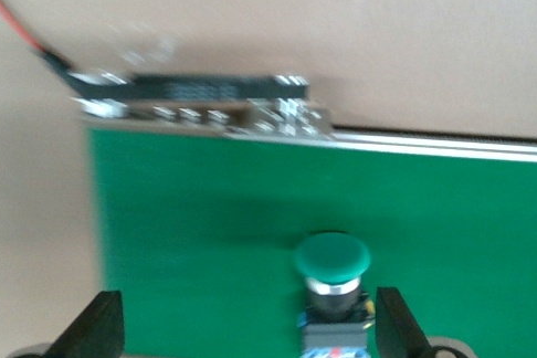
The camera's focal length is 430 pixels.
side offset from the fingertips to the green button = 3.9 cm to the right
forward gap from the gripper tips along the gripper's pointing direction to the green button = 6.9 cm
